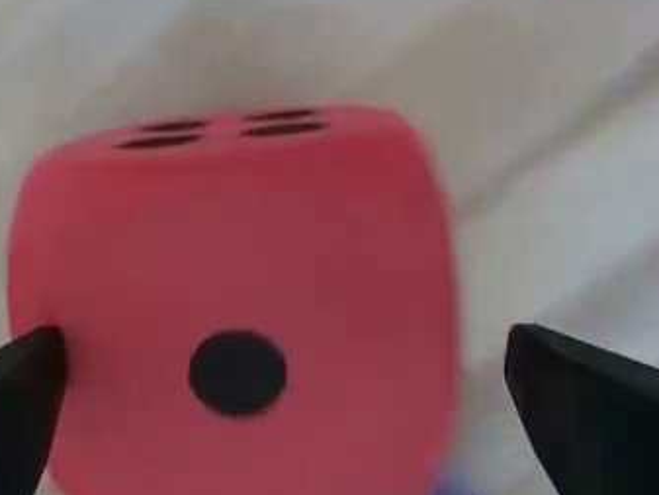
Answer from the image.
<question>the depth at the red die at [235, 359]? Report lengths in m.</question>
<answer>0.100 m.</answer>
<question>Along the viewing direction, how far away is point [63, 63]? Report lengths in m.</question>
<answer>0.160 m.</answer>
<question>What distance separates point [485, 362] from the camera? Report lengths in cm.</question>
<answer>21.2 cm.</answer>
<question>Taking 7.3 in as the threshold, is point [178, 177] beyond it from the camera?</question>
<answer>No.</answer>
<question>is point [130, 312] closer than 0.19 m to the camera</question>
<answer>Yes.</answer>
